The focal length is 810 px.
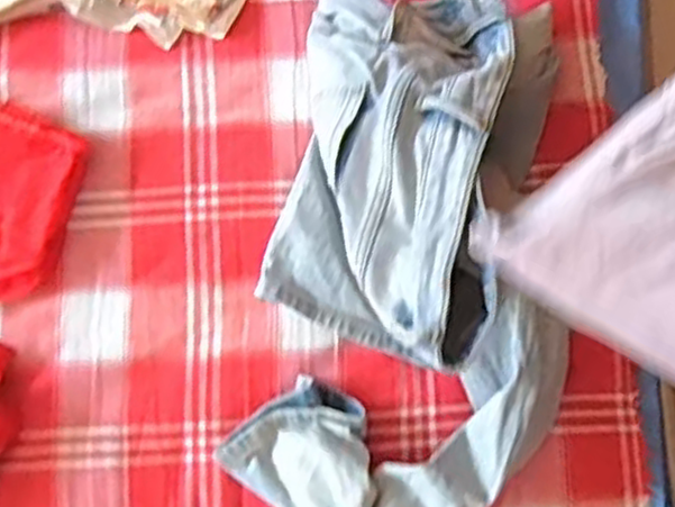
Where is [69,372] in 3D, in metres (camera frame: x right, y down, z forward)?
(-0.237, 0.104, 0.739)

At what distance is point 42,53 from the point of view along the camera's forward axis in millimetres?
773

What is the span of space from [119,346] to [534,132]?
1.363ft

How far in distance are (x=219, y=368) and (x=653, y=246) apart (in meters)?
0.418

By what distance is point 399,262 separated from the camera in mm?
600

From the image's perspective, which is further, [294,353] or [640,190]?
[294,353]

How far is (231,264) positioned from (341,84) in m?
0.212

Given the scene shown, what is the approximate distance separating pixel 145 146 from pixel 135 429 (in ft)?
0.841

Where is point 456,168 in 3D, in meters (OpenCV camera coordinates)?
(0.085, -0.061, 0.576)

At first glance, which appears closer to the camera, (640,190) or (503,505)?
(640,190)

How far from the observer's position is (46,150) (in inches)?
29.09

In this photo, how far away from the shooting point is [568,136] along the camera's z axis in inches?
29.68

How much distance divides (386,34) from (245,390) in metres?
0.335

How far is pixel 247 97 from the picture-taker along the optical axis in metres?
0.766

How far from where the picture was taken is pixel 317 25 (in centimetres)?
69.0

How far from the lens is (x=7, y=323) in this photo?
0.741 m

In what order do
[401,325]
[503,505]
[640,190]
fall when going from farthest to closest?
[503,505]
[401,325]
[640,190]

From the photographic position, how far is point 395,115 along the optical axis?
0.606 m

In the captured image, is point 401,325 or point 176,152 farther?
point 176,152

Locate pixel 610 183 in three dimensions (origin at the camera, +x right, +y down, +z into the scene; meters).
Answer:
(0.152, -0.039, 0.446)

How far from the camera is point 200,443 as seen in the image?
0.730 metres

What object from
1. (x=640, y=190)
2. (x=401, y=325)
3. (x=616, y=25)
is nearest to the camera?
(x=640, y=190)

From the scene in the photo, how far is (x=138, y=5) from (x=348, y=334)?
1.194ft
